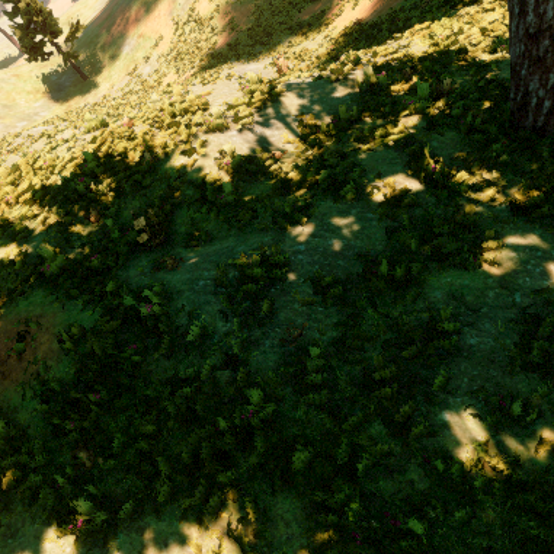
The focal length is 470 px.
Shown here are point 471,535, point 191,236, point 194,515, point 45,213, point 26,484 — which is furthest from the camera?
point 45,213

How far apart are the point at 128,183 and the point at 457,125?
6513 mm

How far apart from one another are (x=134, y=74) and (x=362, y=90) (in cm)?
2854

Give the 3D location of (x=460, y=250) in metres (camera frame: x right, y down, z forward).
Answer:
(2.60, -0.33, 7.23)

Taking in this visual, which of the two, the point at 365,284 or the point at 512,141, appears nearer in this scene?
the point at 365,284

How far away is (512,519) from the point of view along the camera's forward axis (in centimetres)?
504

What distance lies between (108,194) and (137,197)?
2.56 ft

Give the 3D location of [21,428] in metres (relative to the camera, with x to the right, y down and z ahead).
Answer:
(-4.01, 2.36, 6.64)

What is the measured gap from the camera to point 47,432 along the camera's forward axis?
6461mm

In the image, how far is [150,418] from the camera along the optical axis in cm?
612

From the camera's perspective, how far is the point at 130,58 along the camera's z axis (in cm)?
3678

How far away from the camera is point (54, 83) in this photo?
39.3 meters

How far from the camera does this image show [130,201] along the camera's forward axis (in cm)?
969

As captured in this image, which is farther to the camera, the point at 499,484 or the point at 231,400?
the point at 231,400

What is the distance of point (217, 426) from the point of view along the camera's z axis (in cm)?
595

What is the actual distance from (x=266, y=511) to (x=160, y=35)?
37.2 meters

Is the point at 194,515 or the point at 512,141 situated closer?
the point at 194,515

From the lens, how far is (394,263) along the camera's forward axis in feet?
24.0

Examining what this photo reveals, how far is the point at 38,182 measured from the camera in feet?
35.4

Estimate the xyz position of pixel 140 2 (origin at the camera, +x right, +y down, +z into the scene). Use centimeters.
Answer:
(-1114, -2159, 3870)

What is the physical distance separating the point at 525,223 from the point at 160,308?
5.59m

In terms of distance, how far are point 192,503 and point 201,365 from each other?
1.86 meters

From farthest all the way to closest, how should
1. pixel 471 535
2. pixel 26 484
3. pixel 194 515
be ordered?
1. pixel 26 484
2. pixel 194 515
3. pixel 471 535
